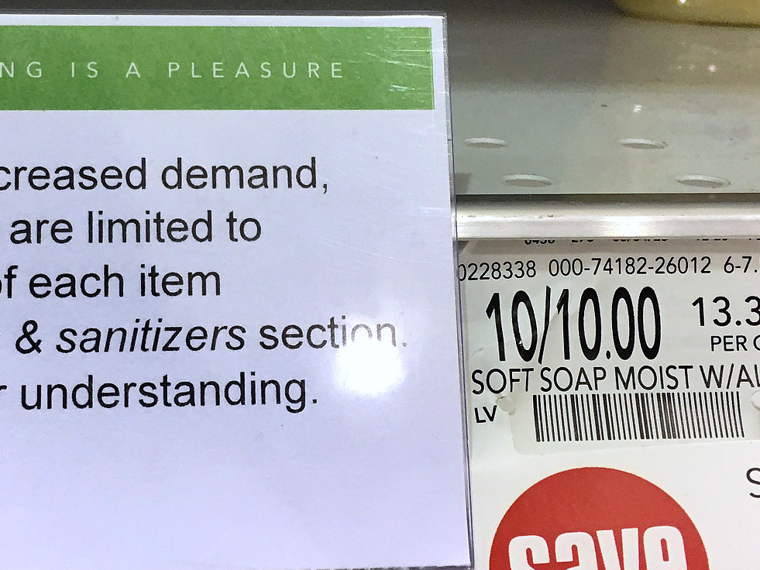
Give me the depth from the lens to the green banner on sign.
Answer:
19.1 centimeters
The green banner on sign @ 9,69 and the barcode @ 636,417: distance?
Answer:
11.3 centimeters
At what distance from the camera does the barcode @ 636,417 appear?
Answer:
21.3 centimeters
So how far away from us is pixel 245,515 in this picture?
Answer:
19.2 centimeters
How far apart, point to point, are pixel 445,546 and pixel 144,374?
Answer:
5.1 centimeters
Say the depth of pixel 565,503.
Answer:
20.9 centimeters
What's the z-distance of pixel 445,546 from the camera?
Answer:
19.3 centimeters
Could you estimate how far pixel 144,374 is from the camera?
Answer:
19.0 centimeters
